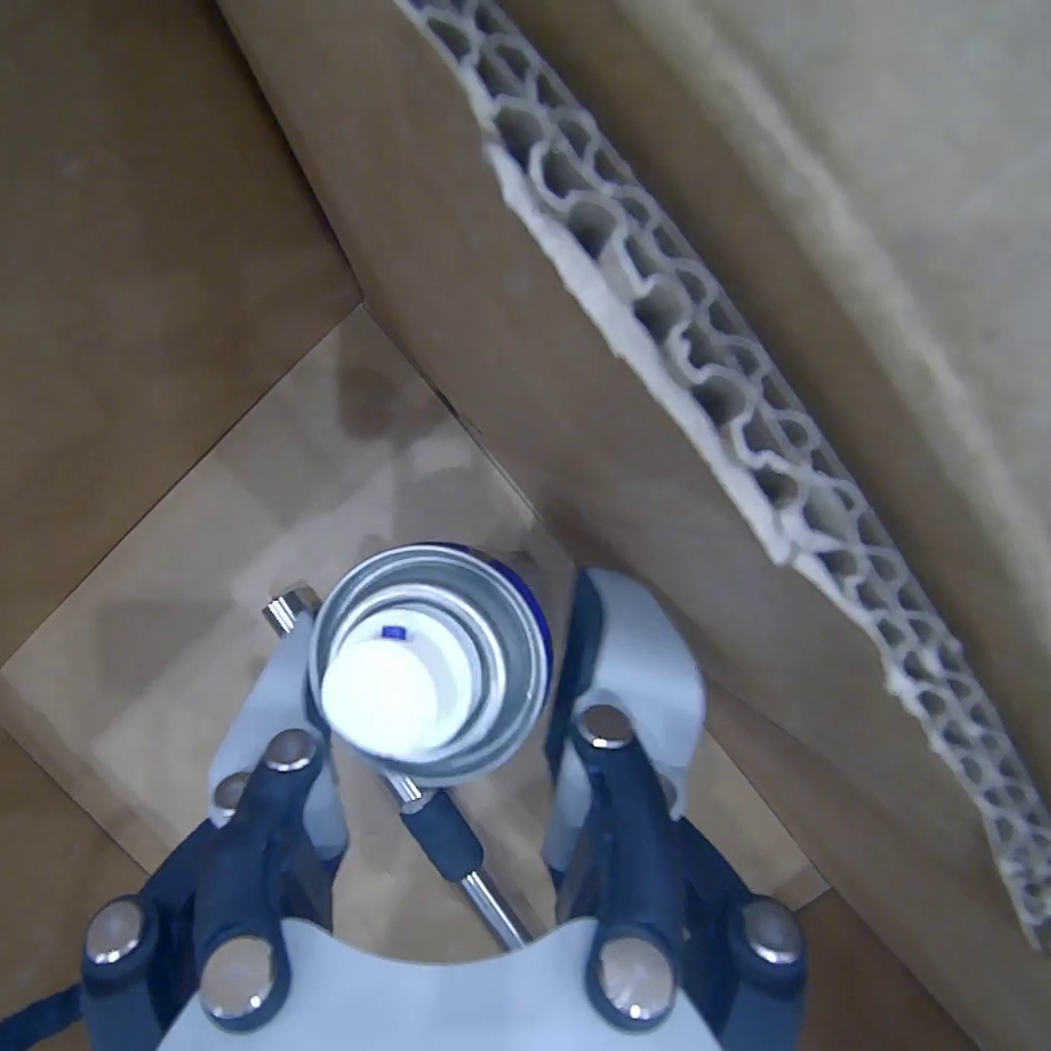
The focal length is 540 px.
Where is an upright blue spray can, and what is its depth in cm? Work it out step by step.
Position in the image: (437, 624)
Opposite edges: (333, 590), (531, 731)
Span in the image = sqrt((531 - 333)**2 + (731 - 590)**2) = 243 px
Real span ~ 4.5 cm
Distance = focal length * real span / span in the image = 540 * 4.5 / 243 = 10.0 cm
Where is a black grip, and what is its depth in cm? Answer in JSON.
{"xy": [448, 836], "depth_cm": 19.1}
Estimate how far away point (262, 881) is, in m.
0.07
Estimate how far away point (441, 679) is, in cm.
9.0
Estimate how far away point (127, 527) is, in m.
0.19
